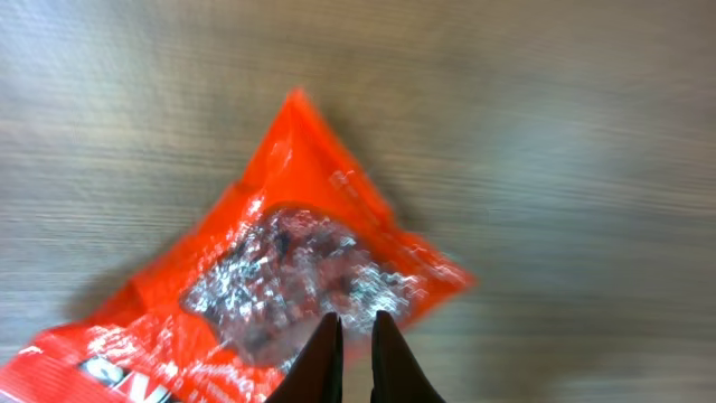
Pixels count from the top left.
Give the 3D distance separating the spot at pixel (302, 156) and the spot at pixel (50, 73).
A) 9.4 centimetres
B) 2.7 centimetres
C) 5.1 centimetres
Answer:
A) 9.4 centimetres
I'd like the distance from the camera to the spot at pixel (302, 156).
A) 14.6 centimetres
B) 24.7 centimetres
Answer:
A) 14.6 centimetres
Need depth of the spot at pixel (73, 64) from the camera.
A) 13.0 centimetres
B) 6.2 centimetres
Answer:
A) 13.0 centimetres
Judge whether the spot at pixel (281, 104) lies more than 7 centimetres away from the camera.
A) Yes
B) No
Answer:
A) Yes
